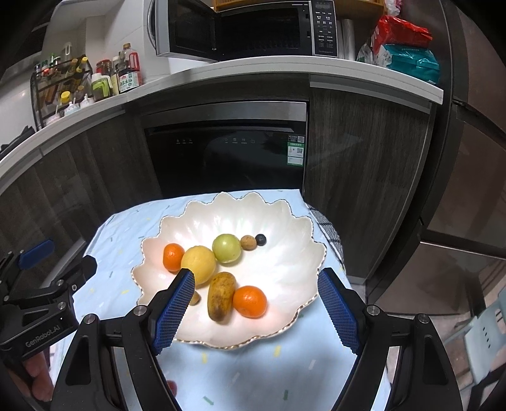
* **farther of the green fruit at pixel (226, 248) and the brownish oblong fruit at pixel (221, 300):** the green fruit
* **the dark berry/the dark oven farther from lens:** the dark oven
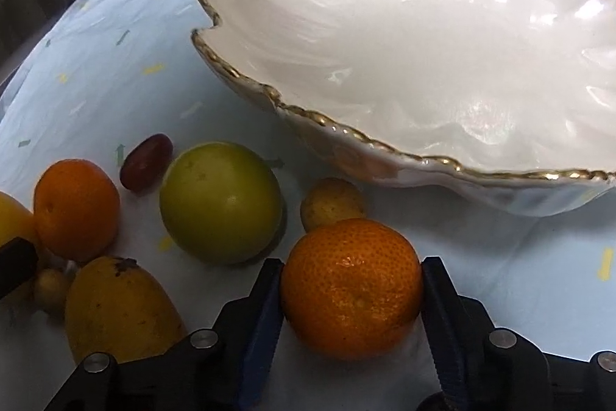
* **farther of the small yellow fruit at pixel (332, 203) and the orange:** the small yellow fruit
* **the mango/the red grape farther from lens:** the red grape
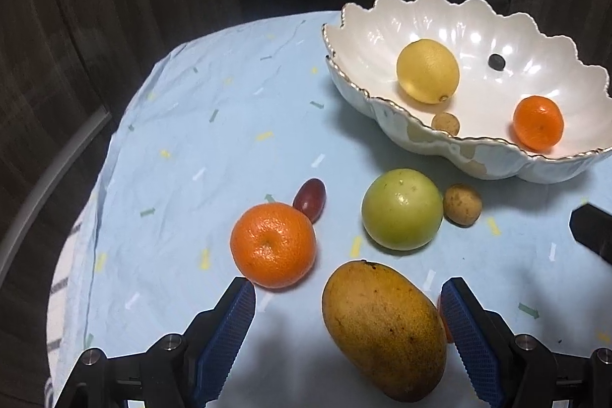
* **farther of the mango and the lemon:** the lemon
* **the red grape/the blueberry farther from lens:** the blueberry
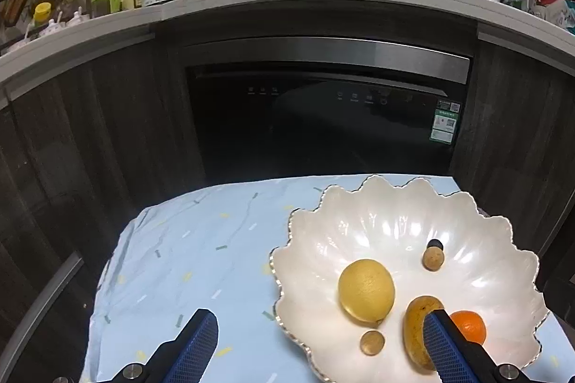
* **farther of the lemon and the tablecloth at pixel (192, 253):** the tablecloth
